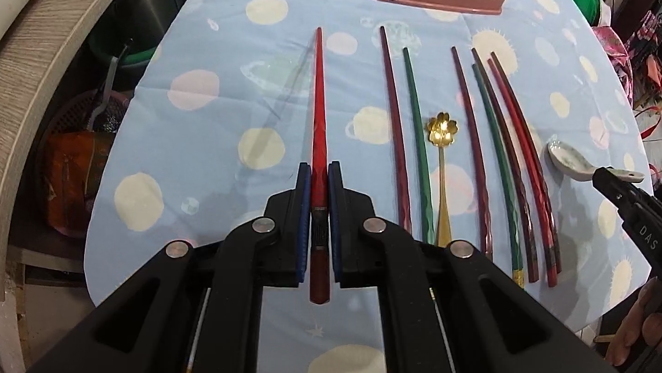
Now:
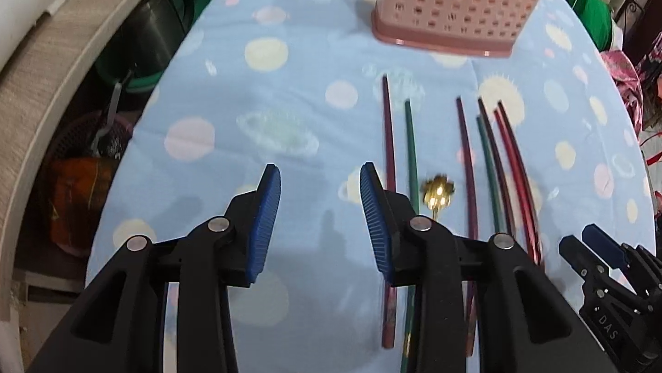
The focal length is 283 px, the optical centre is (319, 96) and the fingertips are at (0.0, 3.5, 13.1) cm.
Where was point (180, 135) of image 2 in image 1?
[183, 86]
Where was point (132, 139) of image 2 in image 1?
[135, 97]
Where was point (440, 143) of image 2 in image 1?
[440, 86]
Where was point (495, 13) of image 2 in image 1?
out of view
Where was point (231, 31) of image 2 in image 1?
out of view
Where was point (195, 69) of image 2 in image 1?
[197, 27]
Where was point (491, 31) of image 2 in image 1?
out of view
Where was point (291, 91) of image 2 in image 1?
[293, 41]
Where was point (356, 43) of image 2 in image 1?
out of view
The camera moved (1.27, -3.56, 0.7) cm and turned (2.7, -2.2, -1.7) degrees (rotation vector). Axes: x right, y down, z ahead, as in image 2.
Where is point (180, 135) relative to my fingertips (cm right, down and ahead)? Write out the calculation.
Same point in image 1: (183, 86)
Lens distortion: too large to triangulate
Depth by eye ≈ 22.9 cm
Right of the camera ≈ -12.4 cm
Down from the camera ≈ 3.5 cm
Offset = (right, down, depth) - fingertips = (-12.4, 3.5, 22.9) - (0.0, 3.5, 13.1) = (-12.4, 0.0, 9.8) cm
Would closing now pinch that exact spot? no
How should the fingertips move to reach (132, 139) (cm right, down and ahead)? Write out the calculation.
Same point in image 1: (135, 97)
Lens distortion: too large to triangulate
Depth by eye ≈ 22.5 cm
Right of the camera ≈ -17.8 cm
Down from the camera ≈ 4.1 cm
Offset = (right, down, depth) - fingertips = (-17.8, 4.1, 22.5) - (0.0, 3.5, 13.1) = (-17.8, 0.6, 9.4) cm
Would closing now pinch that exact spot? no
